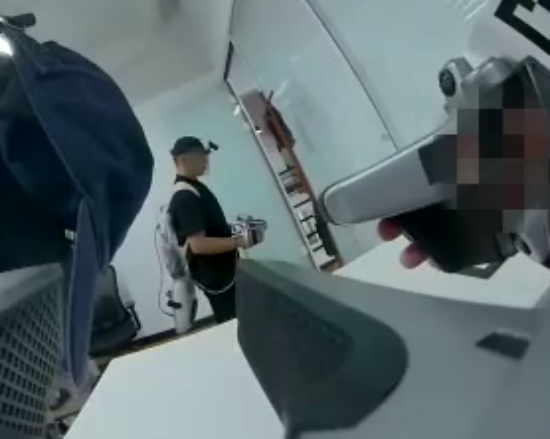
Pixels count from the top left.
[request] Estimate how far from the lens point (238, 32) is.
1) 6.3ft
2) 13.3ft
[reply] 1
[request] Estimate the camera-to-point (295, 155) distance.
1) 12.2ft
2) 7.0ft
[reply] 2
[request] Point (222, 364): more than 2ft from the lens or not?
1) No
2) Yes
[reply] 2
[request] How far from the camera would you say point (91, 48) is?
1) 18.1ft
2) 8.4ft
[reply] 2
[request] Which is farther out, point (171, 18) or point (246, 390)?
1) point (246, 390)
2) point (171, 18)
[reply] 2
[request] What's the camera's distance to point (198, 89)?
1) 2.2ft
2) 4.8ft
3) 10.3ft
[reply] 3
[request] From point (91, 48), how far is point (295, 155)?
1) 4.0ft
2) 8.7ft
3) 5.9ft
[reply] 2
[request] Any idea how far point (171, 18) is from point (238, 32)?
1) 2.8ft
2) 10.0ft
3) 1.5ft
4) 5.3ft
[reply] 4
